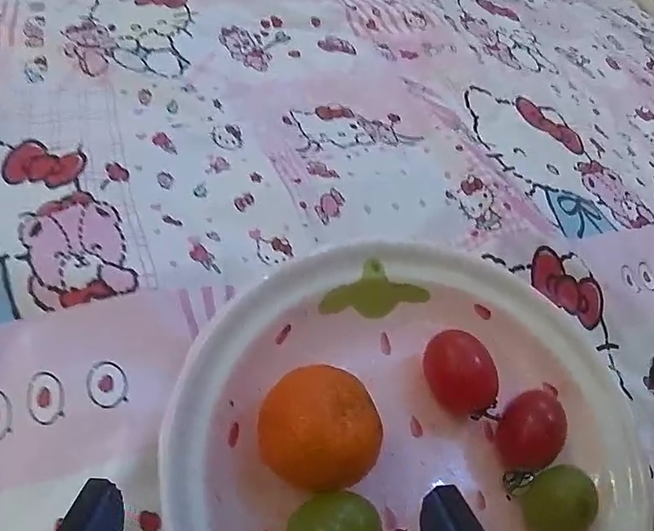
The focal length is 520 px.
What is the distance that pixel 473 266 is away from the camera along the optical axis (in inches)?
9.12

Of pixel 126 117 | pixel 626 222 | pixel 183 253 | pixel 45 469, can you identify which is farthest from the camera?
pixel 626 222

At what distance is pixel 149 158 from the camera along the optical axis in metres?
0.24

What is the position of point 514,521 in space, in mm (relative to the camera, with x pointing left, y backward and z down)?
(-79, -185, 100)

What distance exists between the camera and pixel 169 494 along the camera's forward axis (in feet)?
0.46

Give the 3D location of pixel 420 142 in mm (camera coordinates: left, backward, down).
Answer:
(-54, -297, -72)

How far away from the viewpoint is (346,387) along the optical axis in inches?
6.60

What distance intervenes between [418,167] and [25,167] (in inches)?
7.92

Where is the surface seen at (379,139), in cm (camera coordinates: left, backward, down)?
(-3.1, -29.5, -7.3)

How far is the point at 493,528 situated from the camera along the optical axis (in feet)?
0.60

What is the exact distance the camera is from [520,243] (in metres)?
0.25

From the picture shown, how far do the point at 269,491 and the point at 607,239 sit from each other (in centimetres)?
24.3

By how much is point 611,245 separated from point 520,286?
10.0 centimetres

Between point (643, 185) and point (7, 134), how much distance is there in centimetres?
41.1

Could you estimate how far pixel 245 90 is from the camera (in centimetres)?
30.6

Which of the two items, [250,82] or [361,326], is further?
[250,82]

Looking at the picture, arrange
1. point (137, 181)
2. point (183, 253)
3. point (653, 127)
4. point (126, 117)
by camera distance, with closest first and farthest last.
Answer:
1. point (183, 253)
2. point (137, 181)
3. point (126, 117)
4. point (653, 127)

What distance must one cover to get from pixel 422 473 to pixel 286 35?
1.014 ft

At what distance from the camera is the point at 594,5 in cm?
65.7

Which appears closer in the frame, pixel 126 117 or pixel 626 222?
pixel 126 117

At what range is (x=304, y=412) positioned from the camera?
159mm

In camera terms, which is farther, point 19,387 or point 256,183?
point 256,183

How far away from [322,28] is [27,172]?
249mm
